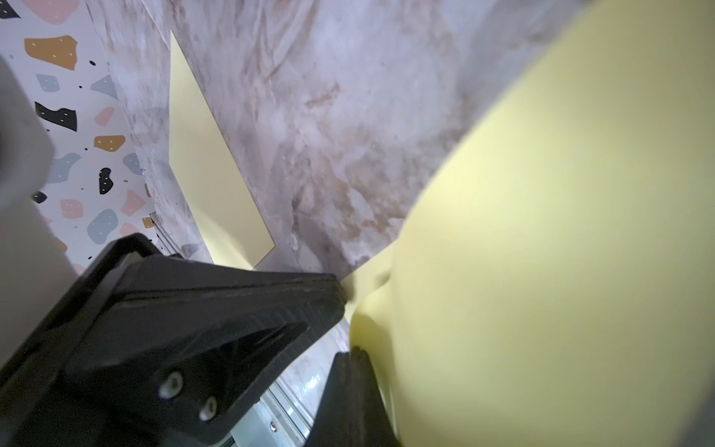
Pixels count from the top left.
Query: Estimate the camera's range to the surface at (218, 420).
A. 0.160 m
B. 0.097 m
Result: B
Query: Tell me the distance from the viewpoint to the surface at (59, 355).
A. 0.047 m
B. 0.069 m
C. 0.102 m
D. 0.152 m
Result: B
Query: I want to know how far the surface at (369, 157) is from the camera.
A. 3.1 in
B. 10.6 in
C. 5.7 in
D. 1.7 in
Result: A
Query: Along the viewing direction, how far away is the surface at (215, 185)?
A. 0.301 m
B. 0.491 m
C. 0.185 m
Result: C
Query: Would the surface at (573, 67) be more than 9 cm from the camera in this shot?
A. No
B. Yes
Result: A
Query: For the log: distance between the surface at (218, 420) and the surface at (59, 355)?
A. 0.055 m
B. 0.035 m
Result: A
